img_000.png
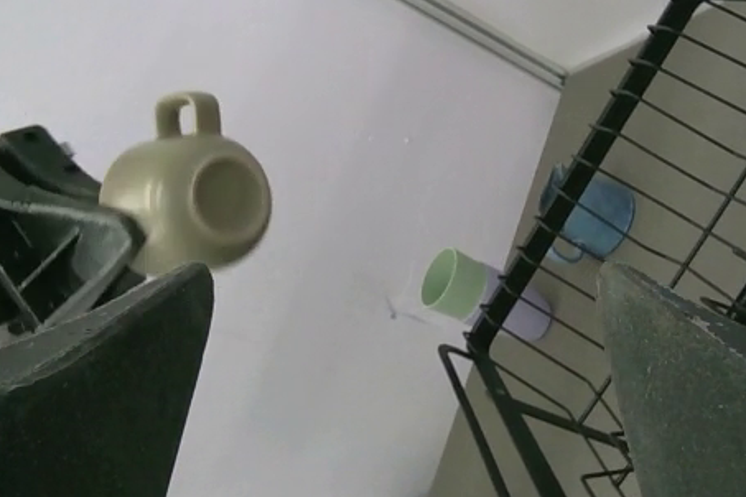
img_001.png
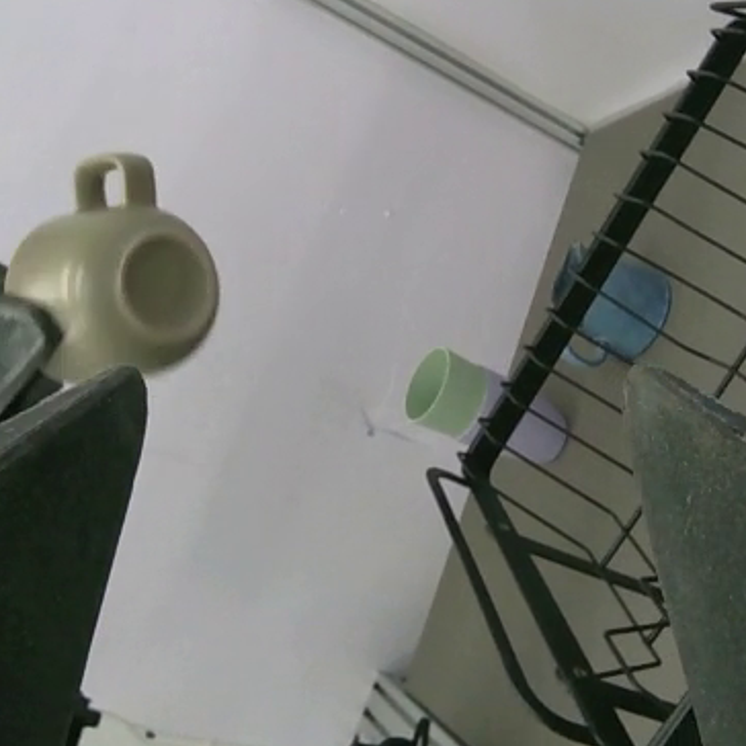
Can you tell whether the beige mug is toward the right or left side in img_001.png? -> left
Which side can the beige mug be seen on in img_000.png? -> left
